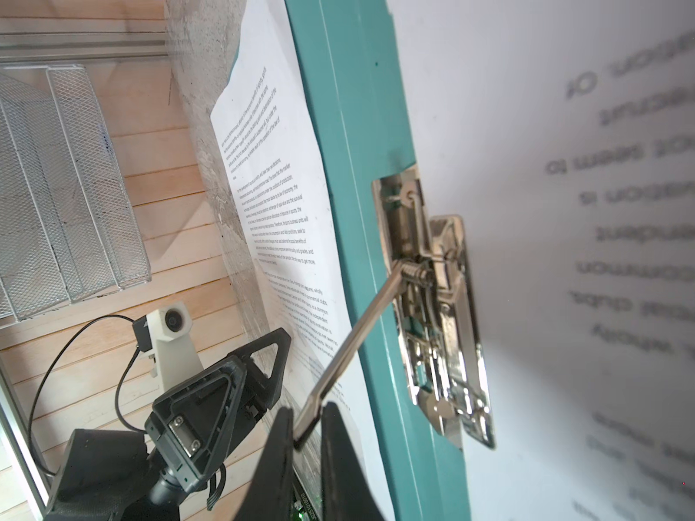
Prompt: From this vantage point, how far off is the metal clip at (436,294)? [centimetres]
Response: 9.8 centimetres

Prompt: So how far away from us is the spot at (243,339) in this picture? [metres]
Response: 0.669 metres

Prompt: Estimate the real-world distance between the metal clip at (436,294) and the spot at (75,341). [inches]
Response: 27.2 inches

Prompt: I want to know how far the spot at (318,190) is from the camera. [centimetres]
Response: 15.1 centimetres

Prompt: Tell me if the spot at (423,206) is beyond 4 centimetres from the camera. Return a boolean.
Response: True

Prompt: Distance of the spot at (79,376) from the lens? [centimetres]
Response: 49.8 centimetres

